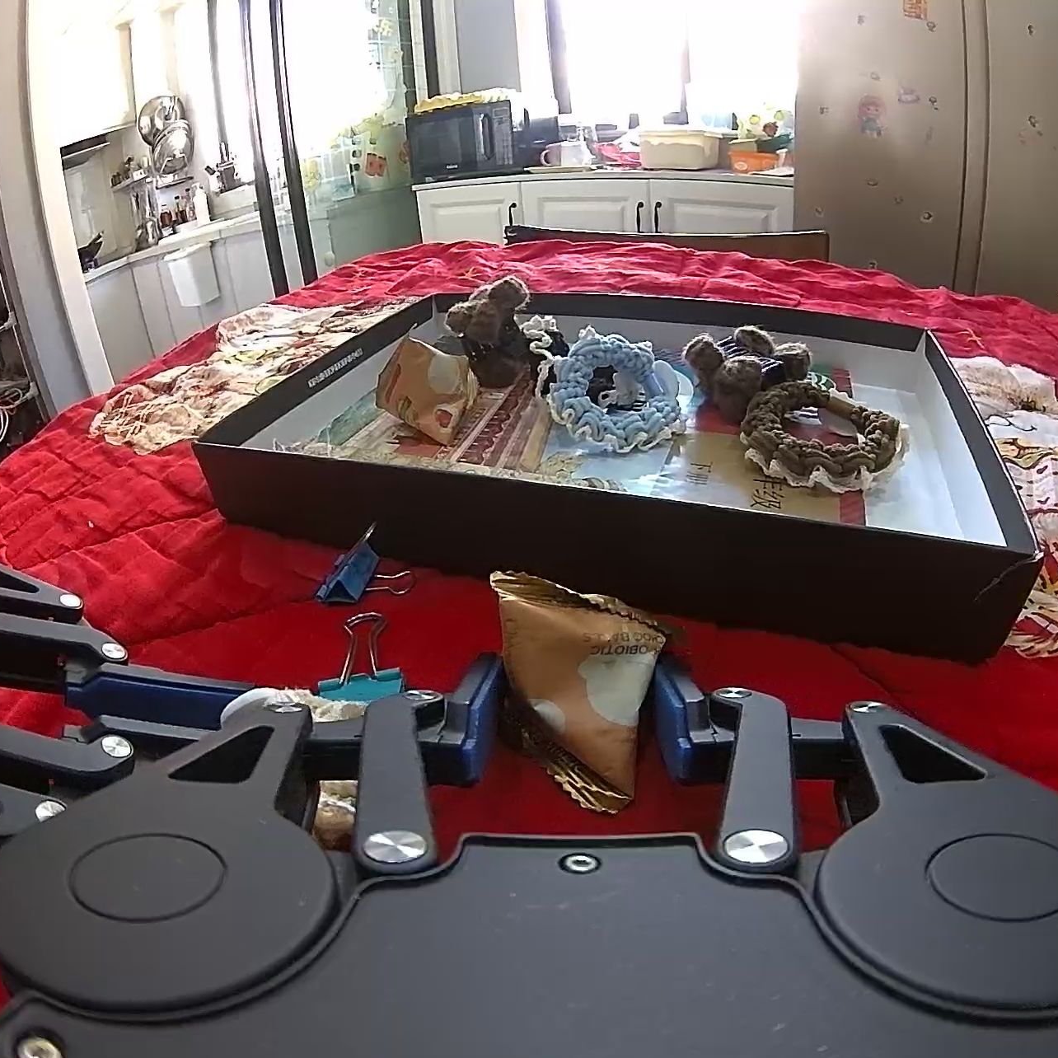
Is the blue crocheted scrunchie near column 653, row 422 farther from the camera than the brown snack packet near column 579, row 656, or is it the other way around?
Answer:
blue crocheted scrunchie
gripper aperture needed for the blue crocheted scrunchie near column 653, row 422, in meters?
Answer:
0.059
Which sits closer to the camera, the box near column 927, row 563 or the small brown plush bear near column 497, row 348, in this frame?
Answer:
box
So how far is the small brown plush bear near column 497, row 348 from the blue crocheted scrunchie near column 653, row 422, in meters?
Answer:
0.106
